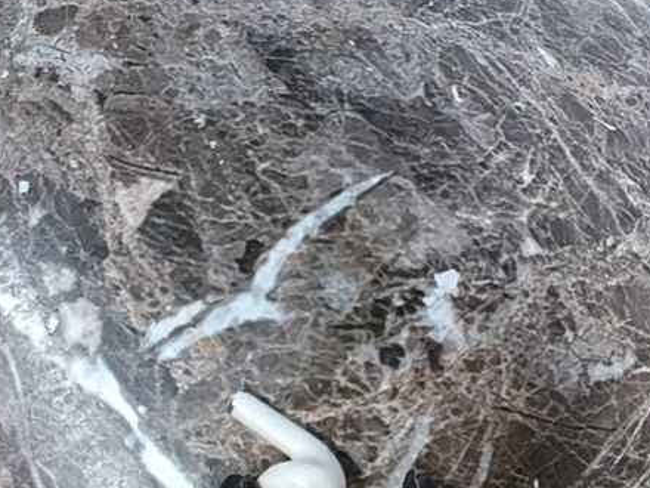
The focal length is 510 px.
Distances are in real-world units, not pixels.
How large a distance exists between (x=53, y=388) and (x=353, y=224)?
3.24 inches

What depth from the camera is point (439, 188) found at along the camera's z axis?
0.13 meters

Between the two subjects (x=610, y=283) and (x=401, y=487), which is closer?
(x=401, y=487)

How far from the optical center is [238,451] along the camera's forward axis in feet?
0.33

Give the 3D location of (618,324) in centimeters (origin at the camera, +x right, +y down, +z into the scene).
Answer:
(7.6, 2.1, 11.6)

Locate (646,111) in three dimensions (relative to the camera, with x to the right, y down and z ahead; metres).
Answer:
(0.109, -0.044, 0.144)

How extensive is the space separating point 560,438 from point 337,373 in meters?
0.06

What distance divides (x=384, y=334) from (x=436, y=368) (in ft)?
0.05

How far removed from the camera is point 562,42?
0.15 metres

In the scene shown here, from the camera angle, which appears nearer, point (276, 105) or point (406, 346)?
point (406, 346)

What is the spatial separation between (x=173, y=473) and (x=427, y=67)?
5.05 inches

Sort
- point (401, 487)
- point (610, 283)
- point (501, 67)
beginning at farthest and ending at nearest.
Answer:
point (501, 67), point (610, 283), point (401, 487)

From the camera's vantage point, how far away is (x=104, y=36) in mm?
144

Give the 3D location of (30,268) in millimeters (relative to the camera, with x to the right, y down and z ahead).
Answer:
(-75, 6, 114)

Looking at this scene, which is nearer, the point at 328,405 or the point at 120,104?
the point at 328,405

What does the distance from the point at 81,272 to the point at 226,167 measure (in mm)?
45

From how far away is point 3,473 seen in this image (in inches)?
3.72

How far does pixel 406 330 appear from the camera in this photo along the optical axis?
11.3 cm

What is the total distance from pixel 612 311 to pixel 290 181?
9.0cm

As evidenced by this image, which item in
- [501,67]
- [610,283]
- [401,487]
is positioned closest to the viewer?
[401,487]

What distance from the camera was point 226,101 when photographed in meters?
0.14

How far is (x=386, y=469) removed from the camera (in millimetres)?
101

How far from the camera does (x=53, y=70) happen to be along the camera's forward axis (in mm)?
138
